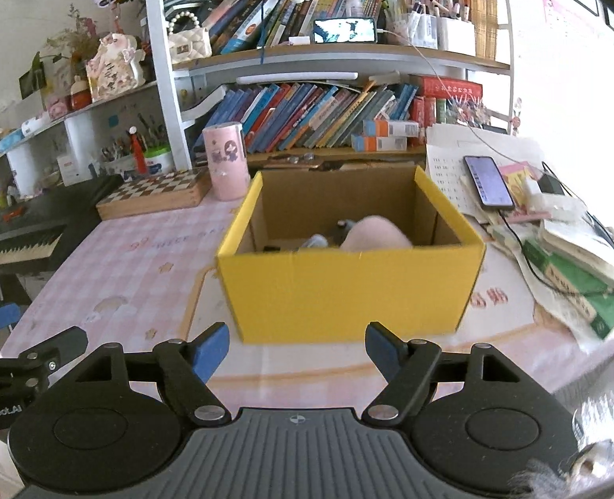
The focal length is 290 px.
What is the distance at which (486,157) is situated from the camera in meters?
0.547

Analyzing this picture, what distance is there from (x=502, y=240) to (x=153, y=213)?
28.02 inches

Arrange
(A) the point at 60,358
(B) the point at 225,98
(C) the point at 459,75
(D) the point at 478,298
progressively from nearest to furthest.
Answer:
1. (A) the point at 60,358
2. (D) the point at 478,298
3. (B) the point at 225,98
4. (C) the point at 459,75

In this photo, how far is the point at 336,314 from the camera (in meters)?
0.274

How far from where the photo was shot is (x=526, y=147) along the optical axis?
1.753 ft

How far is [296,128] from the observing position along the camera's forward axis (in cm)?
76.2

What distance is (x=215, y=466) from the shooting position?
4.0 cm

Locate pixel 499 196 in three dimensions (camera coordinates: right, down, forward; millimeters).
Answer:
(372, -104, 477)

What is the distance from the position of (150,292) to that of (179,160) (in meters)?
0.452

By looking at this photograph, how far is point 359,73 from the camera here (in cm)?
74.6

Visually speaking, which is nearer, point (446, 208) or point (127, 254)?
point (446, 208)

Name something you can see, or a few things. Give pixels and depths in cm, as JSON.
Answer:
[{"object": "pink plush toy", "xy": [375, 233], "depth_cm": 33.1}, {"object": "pink canister", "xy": [225, 162], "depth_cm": 58.4}, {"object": "yellow box", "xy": [351, 288], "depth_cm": 25.5}]

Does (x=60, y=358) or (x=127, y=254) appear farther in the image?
(x=127, y=254)

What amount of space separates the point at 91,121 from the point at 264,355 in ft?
3.412

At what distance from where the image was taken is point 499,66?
578mm

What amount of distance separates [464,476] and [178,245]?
0.524 m

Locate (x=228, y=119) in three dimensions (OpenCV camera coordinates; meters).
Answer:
(-0.214, -0.359, 0.738)

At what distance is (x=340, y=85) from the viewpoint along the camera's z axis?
2.284 ft
